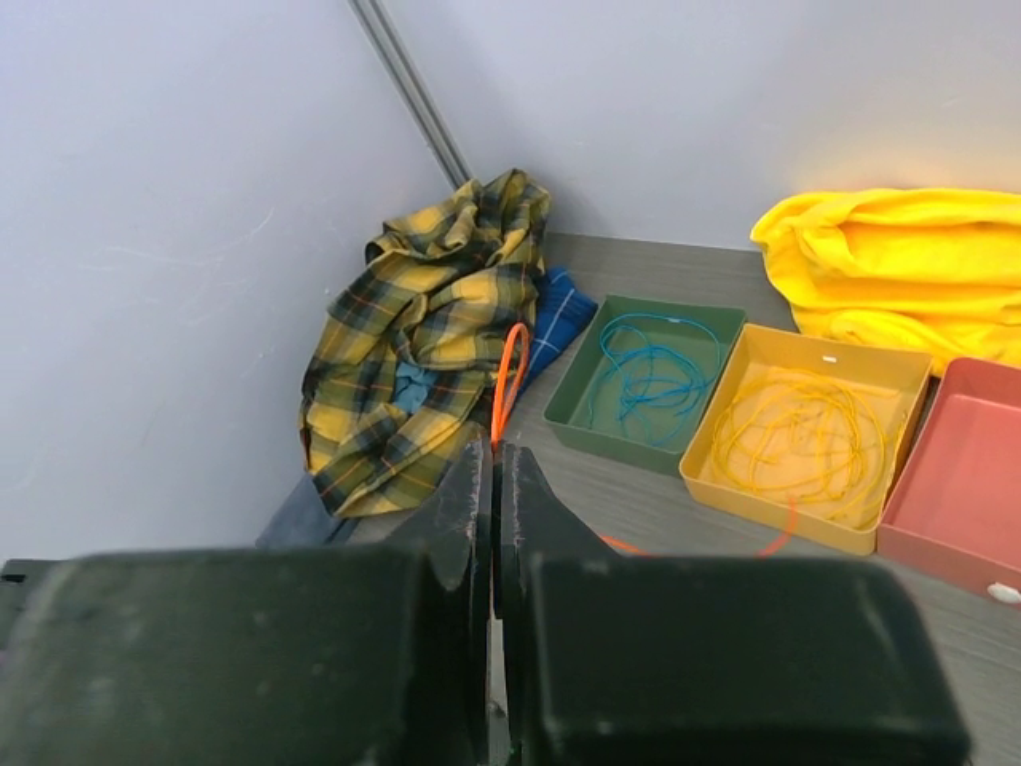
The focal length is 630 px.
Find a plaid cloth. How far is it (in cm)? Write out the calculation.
Pixel: (444, 288)
Edge pixels: (344, 514), (489, 184)
Apparent size = √((489 - 344)² + (514 - 184)²) = 360 px
Actual size ≈ 50.4 cm
Distance = focal length × actual size / apparent size = 630 × 50.4 / 360 = 88.2 cm
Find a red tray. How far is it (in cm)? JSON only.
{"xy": [951, 519], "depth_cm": 55.3}
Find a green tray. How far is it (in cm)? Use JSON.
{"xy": [586, 430], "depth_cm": 70.3}
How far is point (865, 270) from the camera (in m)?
0.61
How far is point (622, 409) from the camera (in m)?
0.77
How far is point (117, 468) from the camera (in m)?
0.74
